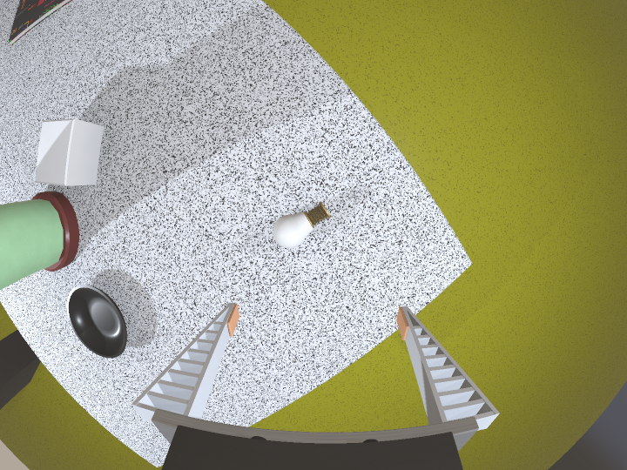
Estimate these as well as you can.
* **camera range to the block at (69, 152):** 170 mm
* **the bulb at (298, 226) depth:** 220 mm
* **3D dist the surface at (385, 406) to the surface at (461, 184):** 1023 mm
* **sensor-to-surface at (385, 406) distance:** 1102 mm
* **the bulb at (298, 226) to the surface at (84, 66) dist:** 304 mm
